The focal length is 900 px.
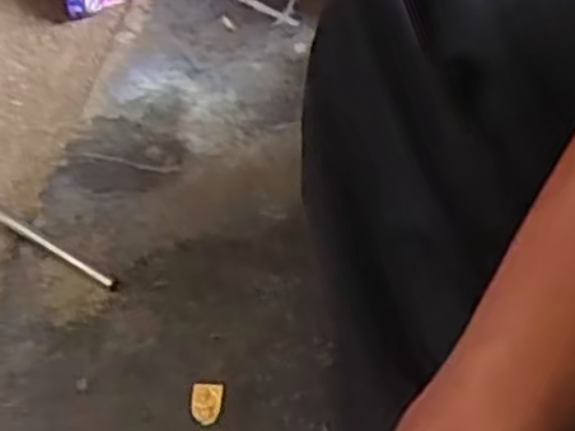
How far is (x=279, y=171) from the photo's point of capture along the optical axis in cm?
59.6

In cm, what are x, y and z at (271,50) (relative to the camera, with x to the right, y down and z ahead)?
(-1.1, -12.2, 66.3)

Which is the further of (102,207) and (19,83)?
(19,83)

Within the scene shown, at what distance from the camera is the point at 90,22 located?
27.27 inches

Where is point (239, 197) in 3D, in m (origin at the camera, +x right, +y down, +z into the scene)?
(-0.031, -0.012, 0.587)

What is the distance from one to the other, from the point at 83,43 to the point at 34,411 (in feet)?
0.97

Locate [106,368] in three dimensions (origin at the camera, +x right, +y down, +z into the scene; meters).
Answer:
(-0.102, 0.086, 0.517)

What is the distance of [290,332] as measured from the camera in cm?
52.3

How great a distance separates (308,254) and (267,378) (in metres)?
0.09

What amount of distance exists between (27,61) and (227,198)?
0.657 feet

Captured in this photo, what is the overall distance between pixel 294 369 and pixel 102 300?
0.12 m

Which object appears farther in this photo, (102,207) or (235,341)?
(102,207)

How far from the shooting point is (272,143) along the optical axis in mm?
612

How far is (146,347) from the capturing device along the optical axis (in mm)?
525

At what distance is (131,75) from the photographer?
0.65m

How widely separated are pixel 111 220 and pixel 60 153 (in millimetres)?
71

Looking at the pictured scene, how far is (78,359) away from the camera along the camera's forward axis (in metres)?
0.52

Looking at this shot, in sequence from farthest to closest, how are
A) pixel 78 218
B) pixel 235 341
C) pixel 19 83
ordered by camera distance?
pixel 19 83
pixel 78 218
pixel 235 341

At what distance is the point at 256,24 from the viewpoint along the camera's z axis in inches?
26.97

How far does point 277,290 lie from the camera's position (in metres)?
0.54

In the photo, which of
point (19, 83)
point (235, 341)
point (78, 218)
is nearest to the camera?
point (235, 341)

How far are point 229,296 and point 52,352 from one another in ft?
0.34
